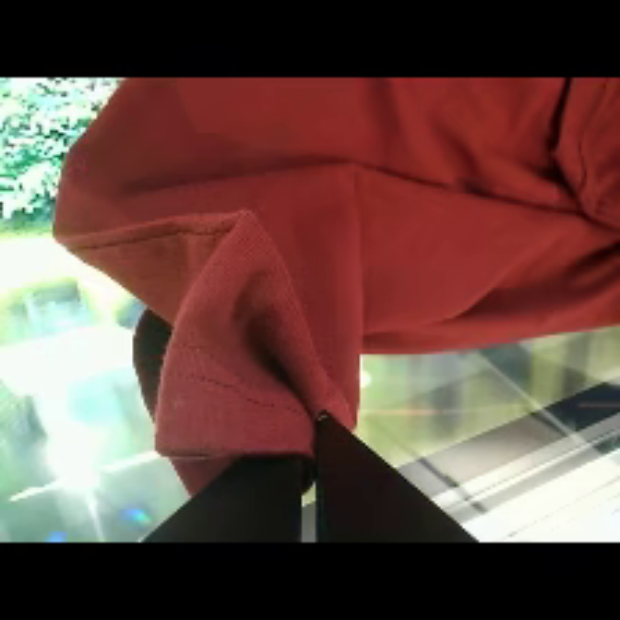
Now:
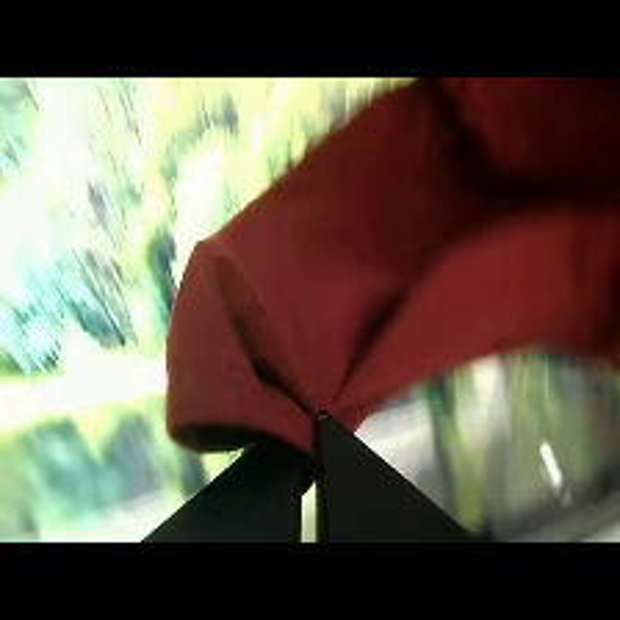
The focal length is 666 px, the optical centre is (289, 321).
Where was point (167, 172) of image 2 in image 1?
out of view
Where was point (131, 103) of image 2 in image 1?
out of view
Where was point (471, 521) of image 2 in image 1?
[544, 401]
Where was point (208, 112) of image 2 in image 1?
out of view
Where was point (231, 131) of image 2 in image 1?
out of view
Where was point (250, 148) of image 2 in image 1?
out of view
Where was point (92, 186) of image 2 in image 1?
out of view
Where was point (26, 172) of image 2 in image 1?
out of view
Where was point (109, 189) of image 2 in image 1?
out of view
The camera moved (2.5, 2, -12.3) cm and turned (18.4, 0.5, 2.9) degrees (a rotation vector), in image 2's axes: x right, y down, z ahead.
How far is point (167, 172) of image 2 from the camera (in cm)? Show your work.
In image 1: out of view, so can't triangulate
Estimated depth ≈ 39.5 cm
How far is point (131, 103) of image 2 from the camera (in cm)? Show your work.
In image 1: out of view, so can't triangulate
Estimated depth ≈ 38.6 cm
